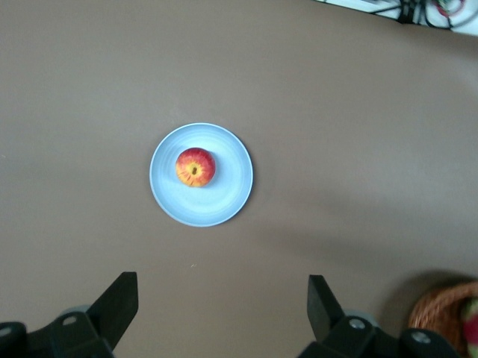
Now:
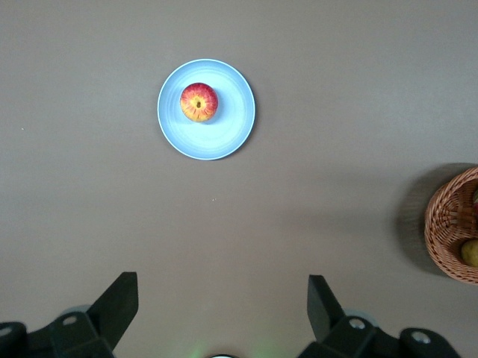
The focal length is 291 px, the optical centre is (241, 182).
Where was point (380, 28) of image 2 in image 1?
[389, 125]
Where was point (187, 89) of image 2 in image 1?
[184, 154]
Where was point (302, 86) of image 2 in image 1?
[303, 166]
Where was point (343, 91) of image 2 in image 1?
[344, 179]
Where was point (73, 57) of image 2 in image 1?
[74, 94]
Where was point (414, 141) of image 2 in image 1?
[408, 241]
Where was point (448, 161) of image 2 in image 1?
[439, 267]
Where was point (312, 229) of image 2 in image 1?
[291, 313]
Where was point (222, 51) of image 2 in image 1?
[228, 118]
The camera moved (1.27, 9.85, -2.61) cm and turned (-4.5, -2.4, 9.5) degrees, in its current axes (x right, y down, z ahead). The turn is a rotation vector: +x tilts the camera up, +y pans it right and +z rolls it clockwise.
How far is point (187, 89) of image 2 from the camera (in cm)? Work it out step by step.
In image 1: (184, 154)
Lens distortion: small
Corrected for the turn = (184, 154) rotated by (4.5, 2.4, -9.5) degrees = (190, 140)
Parallax in y = 140 − 89 = 51 px
Pixels from centre = 140 − 182 = -42 px
Depth = (focal length × move down − pixels from centre × move ahead) ÷ parallax = (291 × 9.85 − (-42) × (-2.61)) ÷ 51 = (2866.35 − 109.62) ÷ 51 = 2756.73 ÷ 51 = 54.1 cm
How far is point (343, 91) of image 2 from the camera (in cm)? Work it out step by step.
In image 1: (344, 179)
Lens distortion: small
Corrected for the turn = (344, 179) rotated by (4.5, 2.4, -9.5) degrees = (355, 138)
Parallax in y = 138 − 91 = 47 px
Pixels from centre = 138 − 182 = -44 px
Depth = (focal length × move down − pixels from centre × move ahead) ÷ parallax = (291 × 9.85 − (-44) × (-2.61)) ÷ 47 = (2866.35 − 114.84) ÷ 47 = 2751.51 ÷ 47 = 58.5 cm
